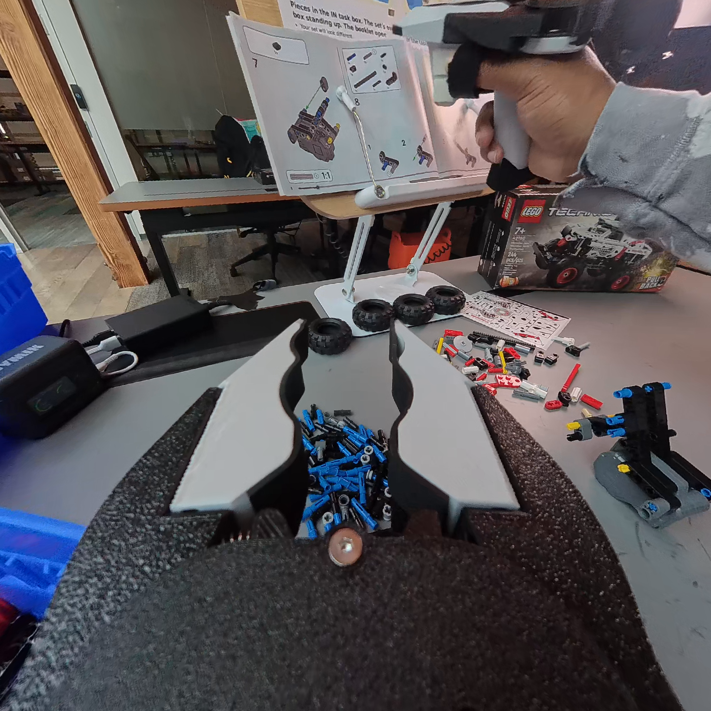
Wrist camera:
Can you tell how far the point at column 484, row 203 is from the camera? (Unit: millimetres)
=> Approximately 1962 mm.
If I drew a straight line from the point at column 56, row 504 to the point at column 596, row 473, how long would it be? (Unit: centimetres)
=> Approximately 39.3 cm.
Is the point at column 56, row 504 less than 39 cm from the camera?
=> Yes.
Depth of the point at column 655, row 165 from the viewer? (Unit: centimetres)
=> Approximately 19.8 cm.
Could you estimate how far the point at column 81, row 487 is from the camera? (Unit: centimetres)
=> Approximately 22.2 cm.
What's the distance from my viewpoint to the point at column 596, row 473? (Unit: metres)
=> Approximately 0.224 m.
